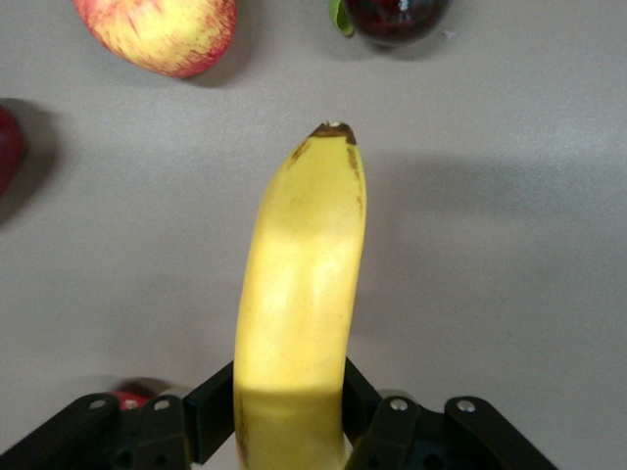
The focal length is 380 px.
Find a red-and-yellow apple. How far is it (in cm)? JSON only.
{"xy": [172, 38], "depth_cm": 16.9}
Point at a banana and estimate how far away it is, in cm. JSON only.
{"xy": [295, 315], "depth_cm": 11.0}
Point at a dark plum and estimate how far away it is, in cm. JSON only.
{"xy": [388, 22], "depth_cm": 17.5}
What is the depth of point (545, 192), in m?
0.23
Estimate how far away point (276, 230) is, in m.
0.11
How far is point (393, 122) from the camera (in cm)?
22.5
